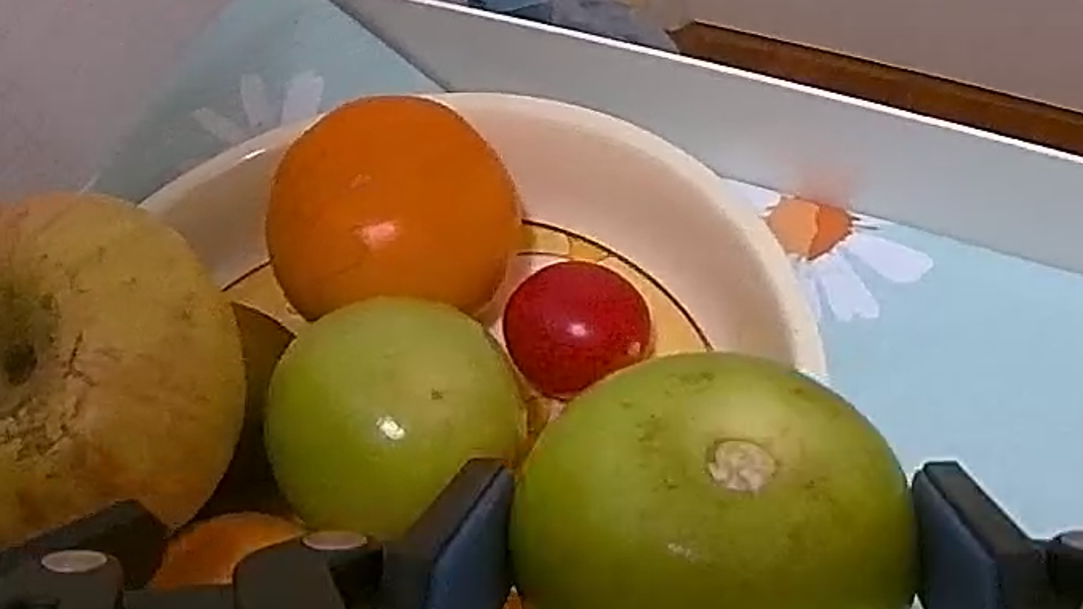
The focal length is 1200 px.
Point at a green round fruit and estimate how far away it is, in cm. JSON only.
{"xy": [709, 521], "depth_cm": 11.7}
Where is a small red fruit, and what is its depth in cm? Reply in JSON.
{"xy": [576, 320], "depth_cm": 25.8}
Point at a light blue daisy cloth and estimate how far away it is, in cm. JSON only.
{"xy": [1056, 429], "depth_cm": 25.9}
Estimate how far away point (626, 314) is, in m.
0.261
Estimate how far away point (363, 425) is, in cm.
21.5
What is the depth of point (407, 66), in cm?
34.4
